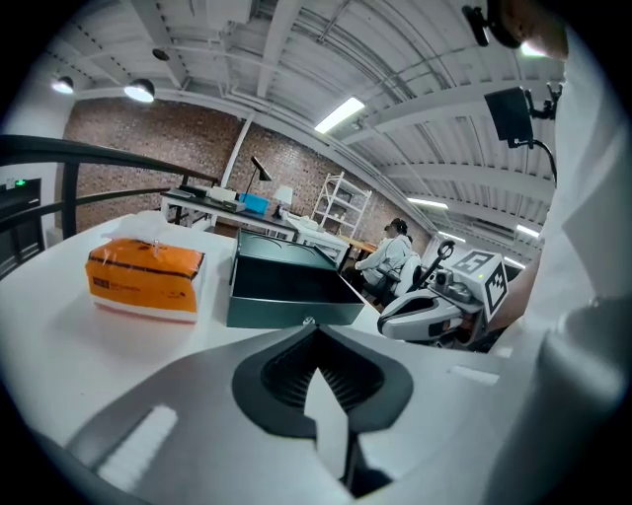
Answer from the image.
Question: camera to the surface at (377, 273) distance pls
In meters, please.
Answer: 1.502

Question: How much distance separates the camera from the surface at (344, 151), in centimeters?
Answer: 303.3

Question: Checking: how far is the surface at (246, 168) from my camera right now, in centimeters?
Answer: 272.2

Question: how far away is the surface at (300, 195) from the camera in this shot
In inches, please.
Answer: 131.3

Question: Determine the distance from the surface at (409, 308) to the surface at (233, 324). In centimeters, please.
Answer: 29.5

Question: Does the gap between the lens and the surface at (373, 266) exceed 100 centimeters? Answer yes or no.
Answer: yes

